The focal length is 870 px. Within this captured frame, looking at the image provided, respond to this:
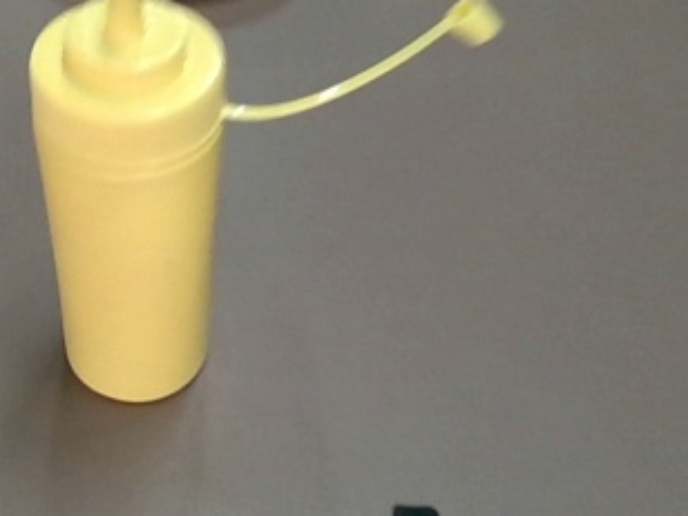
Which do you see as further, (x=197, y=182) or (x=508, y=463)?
(x=508, y=463)

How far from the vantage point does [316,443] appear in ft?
1.21

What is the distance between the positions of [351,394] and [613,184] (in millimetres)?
204

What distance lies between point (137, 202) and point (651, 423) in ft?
0.82

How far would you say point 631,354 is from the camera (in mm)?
423

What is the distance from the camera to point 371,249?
0.44m

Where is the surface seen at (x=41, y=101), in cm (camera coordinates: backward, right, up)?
(-24.2, -8.9, 4.6)

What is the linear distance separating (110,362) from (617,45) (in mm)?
400

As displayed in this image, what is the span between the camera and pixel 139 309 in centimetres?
31.5

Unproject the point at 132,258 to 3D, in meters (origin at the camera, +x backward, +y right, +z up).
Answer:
(-0.290, -0.072, 0.000)

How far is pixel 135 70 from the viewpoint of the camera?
0.25m

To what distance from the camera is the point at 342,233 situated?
444 millimetres

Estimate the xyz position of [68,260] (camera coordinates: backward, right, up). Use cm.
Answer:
(-29.5, -9.7, -0.1)

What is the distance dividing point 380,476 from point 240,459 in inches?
2.27

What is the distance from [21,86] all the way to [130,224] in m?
0.25

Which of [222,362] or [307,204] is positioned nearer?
[222,362]

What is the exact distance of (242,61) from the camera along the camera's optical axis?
518 mm

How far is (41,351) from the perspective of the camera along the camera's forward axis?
1.228ft

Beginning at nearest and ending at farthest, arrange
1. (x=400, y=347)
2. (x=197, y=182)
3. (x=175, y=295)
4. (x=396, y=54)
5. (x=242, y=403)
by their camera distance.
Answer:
(x=197, y=182) < (x=175, y=295) < (x=242, y=403) < (x=400, y=347) < (x=396, y=54)

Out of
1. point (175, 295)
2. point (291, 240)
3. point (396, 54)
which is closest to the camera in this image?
point (175, 295)

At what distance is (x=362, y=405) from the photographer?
38.4 centimetres

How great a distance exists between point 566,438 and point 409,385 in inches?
2.67

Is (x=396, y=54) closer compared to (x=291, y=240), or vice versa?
(x=291, y=240)
